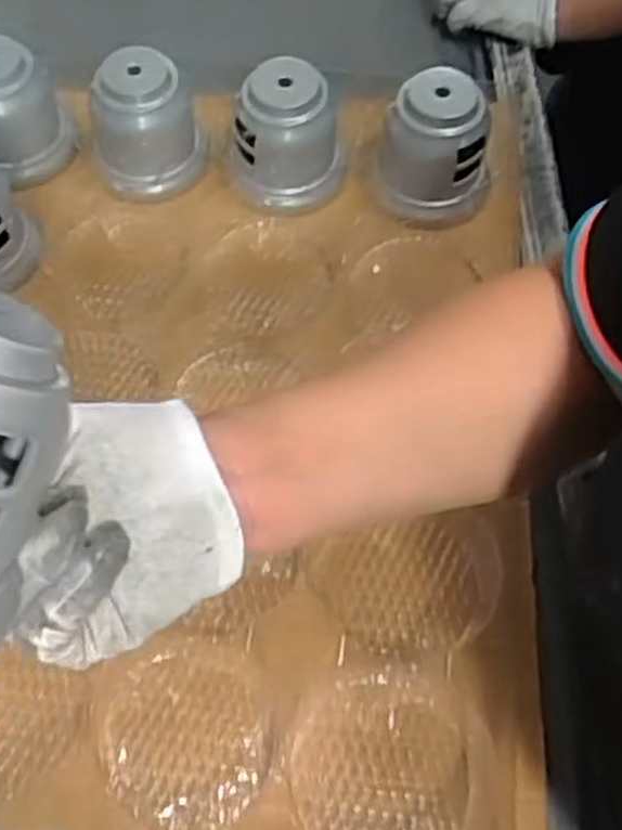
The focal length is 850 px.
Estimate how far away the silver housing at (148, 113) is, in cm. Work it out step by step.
Edge pixels: (146, 45), (146, 199)
Real span ≈ 11.2 cm
Span in the image = 199 − 45 = 154 px
Distance = focal length × real span / span in the image = 850 × 11.2 / 154 = 61.8 cm
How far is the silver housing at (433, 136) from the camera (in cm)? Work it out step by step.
Edge pixels: (433, 66), (433, 226)
Real span ≈ 11.3 cm
Span in the image = 226 − 66 = 160 px
Distance = focal length × real span / span in the image = 850 × 11.3 / 160 = 60.0 cm
